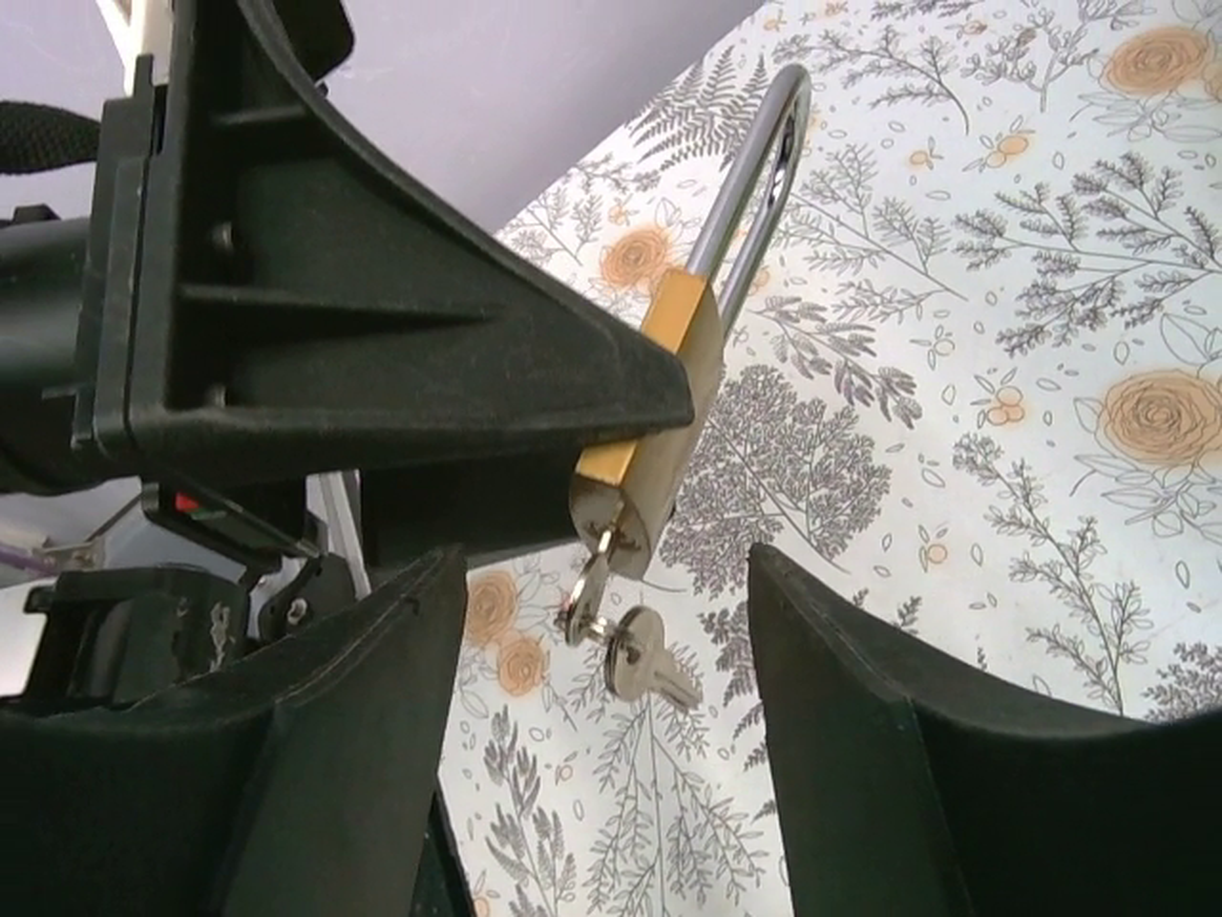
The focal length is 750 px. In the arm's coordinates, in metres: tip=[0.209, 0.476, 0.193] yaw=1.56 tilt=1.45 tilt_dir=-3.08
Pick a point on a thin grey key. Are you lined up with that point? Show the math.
Thin grey key: pixel (642, 667)
Spot straight below the gripper: (604, 563)
Offset right in the picture ≈ -0.011 m (measured in the arm's xy plane; from this camera angle, the point appears right of the landing spot)
Offset up in the picture ≈ -0.009 m
Picture right, in the arm's axes = (cos(yaw), sin(yaw)) = (cos(1.56), sin(1.56)) = (0.011, 1.000)
Picture up, in the arm's axes = (-sin(yaw), cos(yaw)) = (-1.000, 0.011)
Move = offset right × picture right + offset up × picture up = -0.011 × (0.011, 1.000) + (-0.009) × (-1.000, 0.011) = (0.009, -0.011) m
Target = tip + move = (0.209, 0.476) + (0.009, -0.011) = (0.218, 0.465) m
Distance to move = √(0.009² + (-0.011)²) = 0.014 m
Lined up (within 0.02 m)? 0.014 < 0.02, so yes
